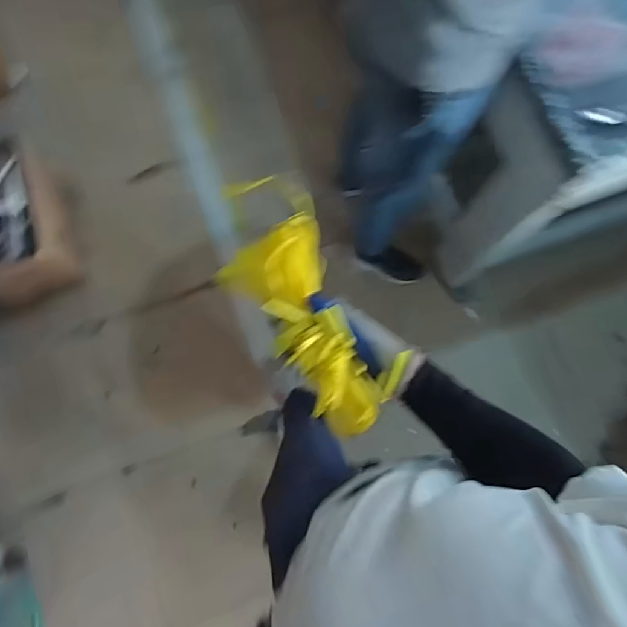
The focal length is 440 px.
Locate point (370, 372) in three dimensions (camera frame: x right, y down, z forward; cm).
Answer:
(6.5, 6.7, 49.6)

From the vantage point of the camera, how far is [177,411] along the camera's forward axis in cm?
136.3

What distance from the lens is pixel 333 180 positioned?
4.415 ft

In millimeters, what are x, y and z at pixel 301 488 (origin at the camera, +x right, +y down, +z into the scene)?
(-17, 246, 616)

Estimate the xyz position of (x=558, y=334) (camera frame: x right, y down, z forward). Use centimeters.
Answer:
(70.8, 6.2, 126.5)

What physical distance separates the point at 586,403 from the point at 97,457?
142.4cm

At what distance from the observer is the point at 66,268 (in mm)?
1283

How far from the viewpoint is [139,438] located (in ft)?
4.32

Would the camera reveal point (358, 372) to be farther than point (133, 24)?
No

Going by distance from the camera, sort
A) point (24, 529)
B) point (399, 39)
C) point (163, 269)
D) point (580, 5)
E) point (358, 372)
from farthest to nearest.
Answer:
point (163, 269)
point (24, 529)
point (580, 5)
point (399, 39)
point (358, 372)

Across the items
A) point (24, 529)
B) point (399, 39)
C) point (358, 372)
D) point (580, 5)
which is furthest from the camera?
point (24, 529)

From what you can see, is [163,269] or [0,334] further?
[163,269]

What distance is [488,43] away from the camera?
678mm

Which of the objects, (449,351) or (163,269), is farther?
(163,269)

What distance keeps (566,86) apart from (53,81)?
1220 mm

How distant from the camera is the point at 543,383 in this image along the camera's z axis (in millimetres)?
1251

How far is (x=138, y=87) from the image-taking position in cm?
126.7

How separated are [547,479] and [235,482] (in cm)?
101.5

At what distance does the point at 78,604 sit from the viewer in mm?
1102

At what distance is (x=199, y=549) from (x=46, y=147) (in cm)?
119.2

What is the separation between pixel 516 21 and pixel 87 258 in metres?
1.23

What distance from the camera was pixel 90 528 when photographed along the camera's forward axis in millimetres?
1203

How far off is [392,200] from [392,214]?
41mm
